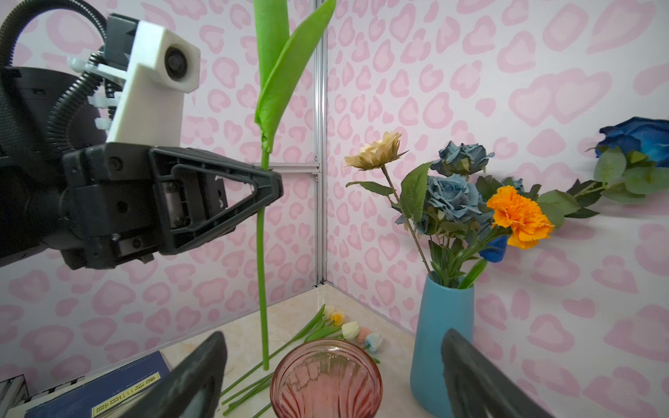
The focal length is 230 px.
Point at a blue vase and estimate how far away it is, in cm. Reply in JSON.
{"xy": [447, 305], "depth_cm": 36.4}
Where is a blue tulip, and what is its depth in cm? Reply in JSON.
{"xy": [493, 254], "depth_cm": 32.9}
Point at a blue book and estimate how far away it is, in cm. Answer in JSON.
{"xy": [89, 401], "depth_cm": 40.1}
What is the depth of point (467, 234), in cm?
37.0
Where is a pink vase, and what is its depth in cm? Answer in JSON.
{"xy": [335, 373], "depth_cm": 24.2}
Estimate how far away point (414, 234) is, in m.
0.38
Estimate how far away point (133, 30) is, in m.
0.14
